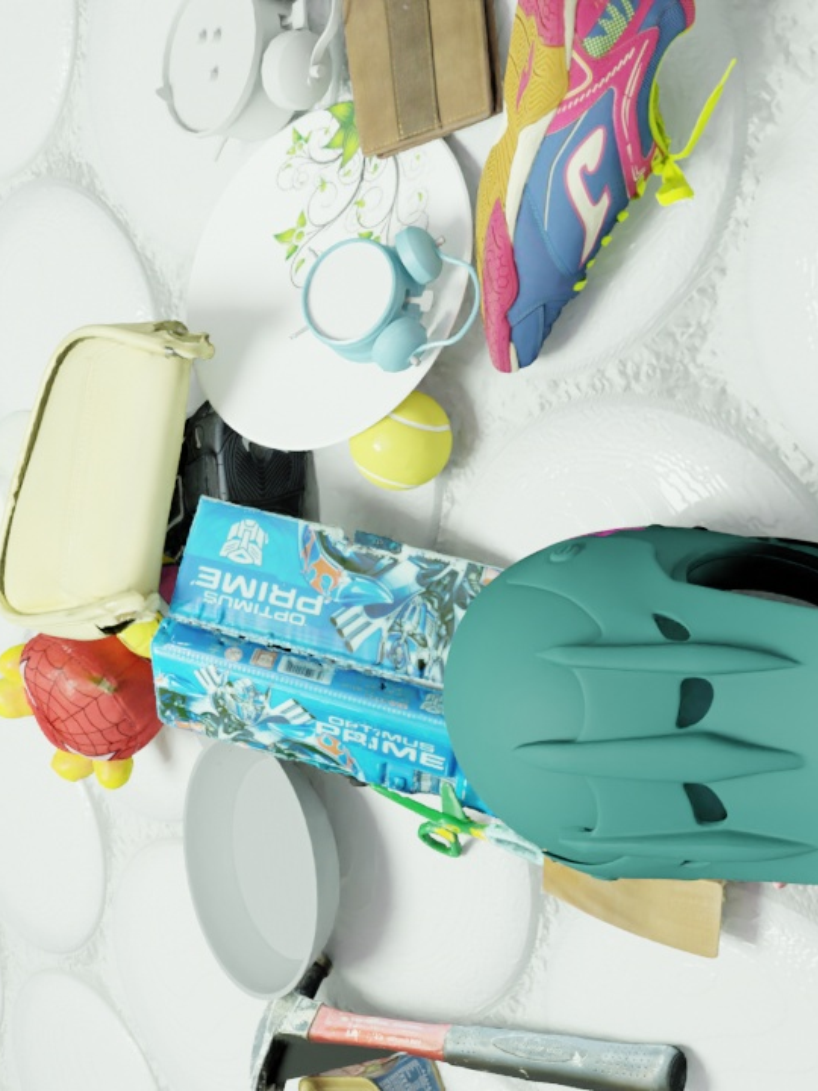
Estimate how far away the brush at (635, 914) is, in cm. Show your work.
Opposite edges: (542, 887), (723, 910)
Real size across the line of sight ~ 10.9 cm
Apparent size = sqrt((723 - 542)**2 + (910 - 887)**2) = 182 px
Focal length ~ 1390 px
Distance from the camera = focal length * real size / apparent size = 1390 * 10.9 / 182 = 83.2 cm
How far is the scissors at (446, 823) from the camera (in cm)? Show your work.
Opposite edges: (369, 786), (544, 859)
Real size across the line of sight ~ 12.4 cm
Apparent size = sqrt((544 - 369)**2 + (859 - 786)**2) = 190 px
Distance from the camera = focal length * real size / apparent size = 1390 * 12.4 / 190 = 90.7 cm
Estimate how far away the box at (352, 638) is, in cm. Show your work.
Opposite edges: (162, 720), (486, 805)
Real size across the line of sight ~ 21.5 cm
Apparent size = sqrt((486 - 162)**2 + (805 - 720)**2) = 335 px
Distance from the camera = focal length * real size / apparent size = 1390 * 21.5 / 335 = 89.2 cm
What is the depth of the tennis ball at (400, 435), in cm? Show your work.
Opposite edges: (363, 476), (446, 413)
Real size across the line of sight ~ 6.7 cm
Apparent size = sqrt((446 - 363)**2 + (476 - 413)**2) = 104 px
Distance from the camera = focal length * real size / apparent size = 1390 * 6.7 / 104 = 89.5 cm
